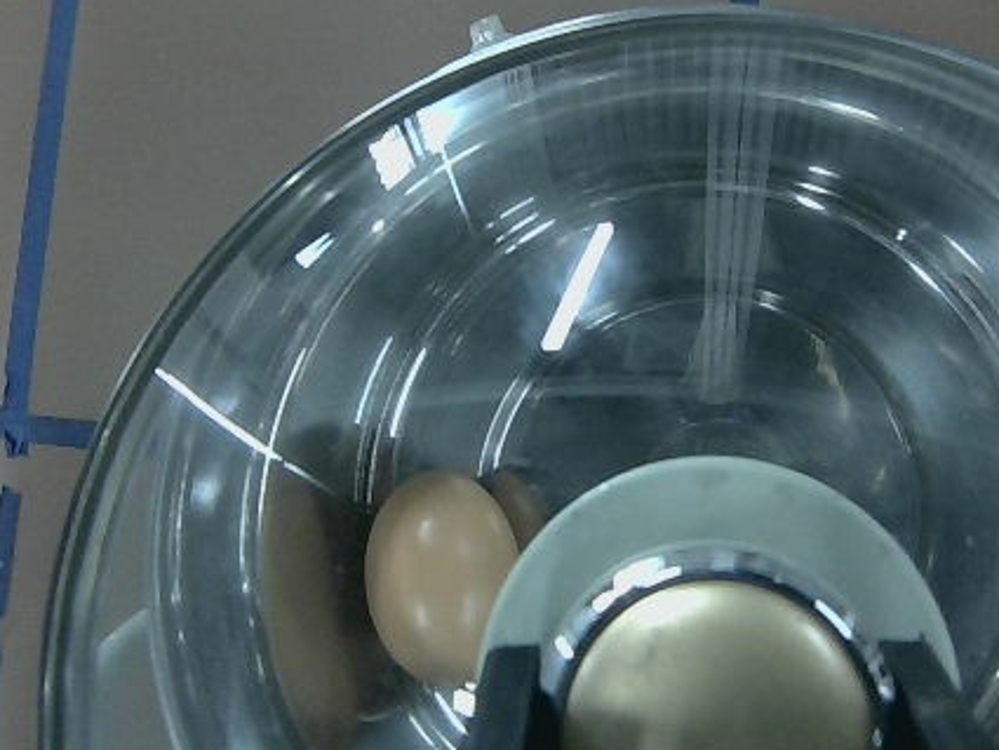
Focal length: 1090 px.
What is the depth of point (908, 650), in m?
0.151
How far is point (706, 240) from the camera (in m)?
0.282
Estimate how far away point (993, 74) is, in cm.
21.3
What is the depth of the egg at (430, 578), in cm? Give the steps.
True size ≈ 5.1 cm
Opposite edges: (401, 664), (466, 477)
Size in the image = √((466 - 401)² + (664 - 477)²) = 198 px
Depth = focal length × true size / size in the image = 1090 × 5.1 / 198 = 28.1 cm
